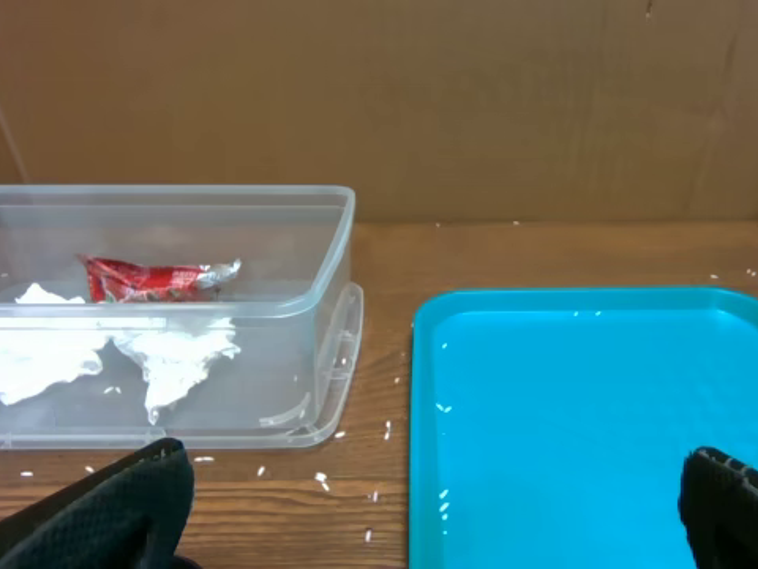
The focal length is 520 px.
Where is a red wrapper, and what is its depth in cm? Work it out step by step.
Pixel: (123, 282)
Opposite edges: (89, 278), (222, 283)
Apparent size = √((222 − 89)² + (283 − 278)²) = 133 px
True size ≈ 11.2 cm
Depth = focal length × true size / apparent size = 520 × 11.2 / 133 = 43.8 cm
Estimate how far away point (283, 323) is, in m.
0.265
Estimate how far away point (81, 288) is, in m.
0.438
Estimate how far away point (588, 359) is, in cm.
38.9
